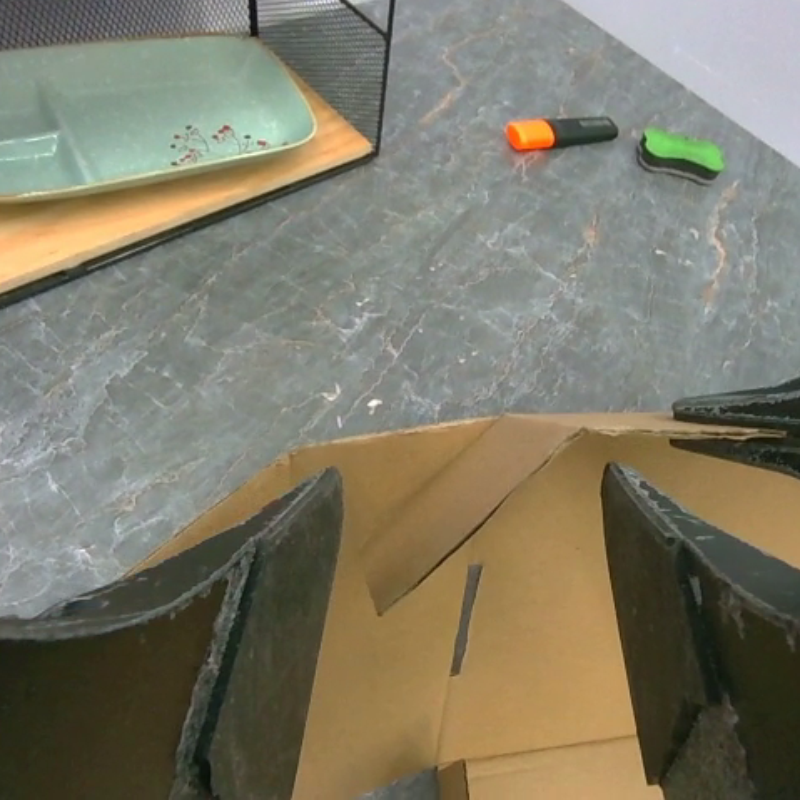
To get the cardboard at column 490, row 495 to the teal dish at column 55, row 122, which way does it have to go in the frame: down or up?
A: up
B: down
A: up
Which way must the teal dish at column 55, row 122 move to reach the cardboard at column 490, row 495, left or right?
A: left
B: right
B: right
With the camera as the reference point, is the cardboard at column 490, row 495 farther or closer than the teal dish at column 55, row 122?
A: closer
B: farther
A: closer
